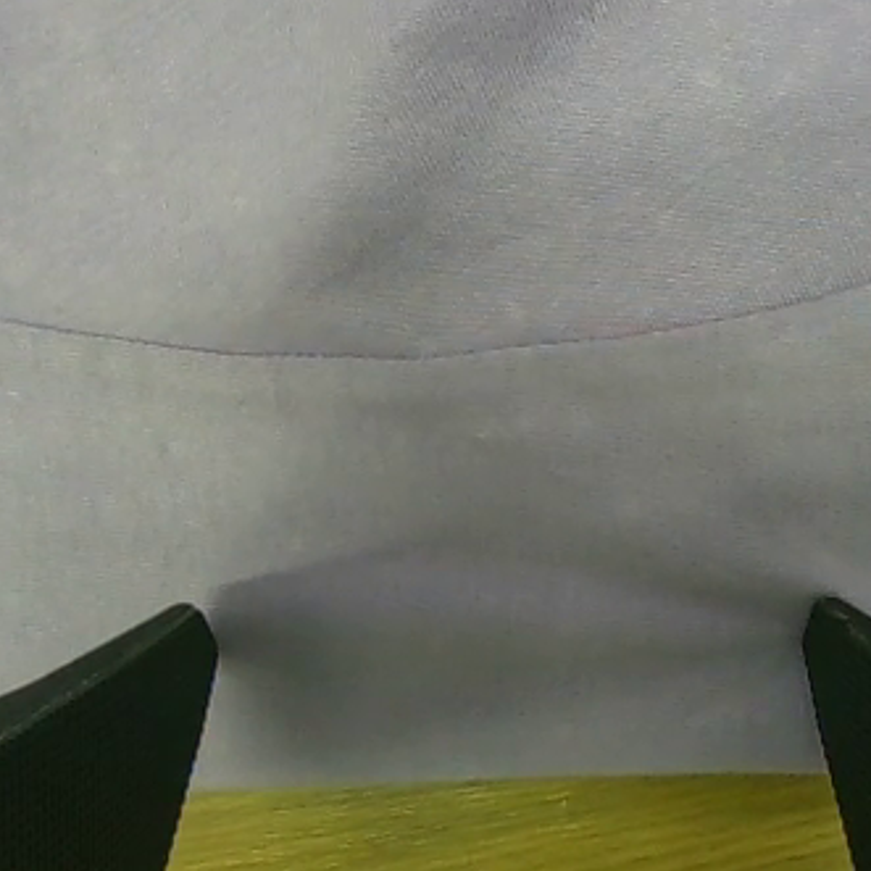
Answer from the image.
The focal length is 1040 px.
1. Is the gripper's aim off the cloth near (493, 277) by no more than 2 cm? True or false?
false
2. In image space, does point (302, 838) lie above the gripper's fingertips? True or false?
false
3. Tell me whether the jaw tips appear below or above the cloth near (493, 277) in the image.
below
